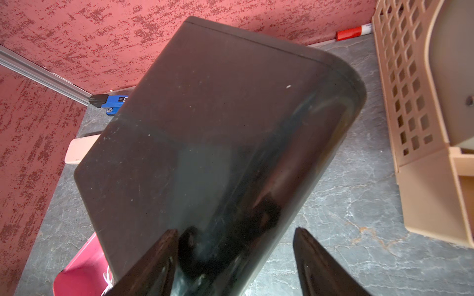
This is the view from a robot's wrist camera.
Your fingertips get to the red-and-white marker @ x=354, y=32 if you move the hand 0.21 meters right, 0.12 meters up and 0.29 meters forward.
